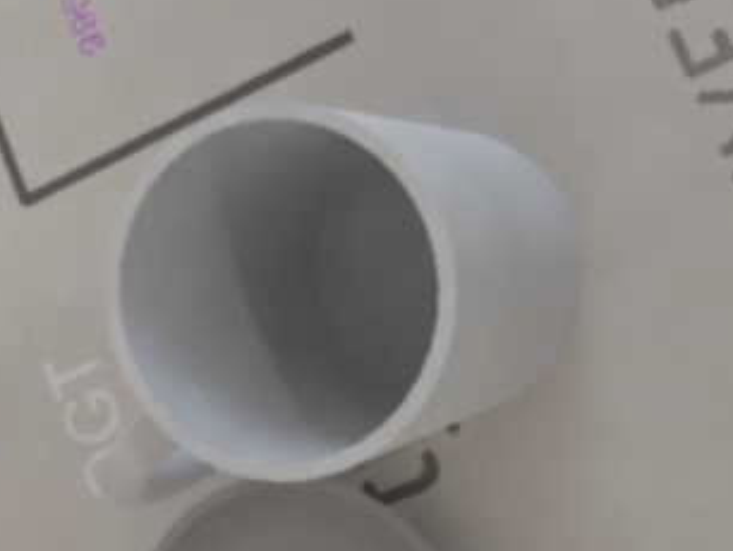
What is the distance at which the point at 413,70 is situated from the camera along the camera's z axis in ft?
1.270

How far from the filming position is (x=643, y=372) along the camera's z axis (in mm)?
372

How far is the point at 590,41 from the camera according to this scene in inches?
14.69

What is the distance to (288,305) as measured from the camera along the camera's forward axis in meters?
0.374

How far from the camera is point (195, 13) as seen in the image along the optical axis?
405 millimetres

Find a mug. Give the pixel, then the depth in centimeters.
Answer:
(324, 293), 39.2 centimeters

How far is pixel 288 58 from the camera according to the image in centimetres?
39.8

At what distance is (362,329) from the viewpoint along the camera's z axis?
15.33 inches

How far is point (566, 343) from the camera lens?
1.238ft
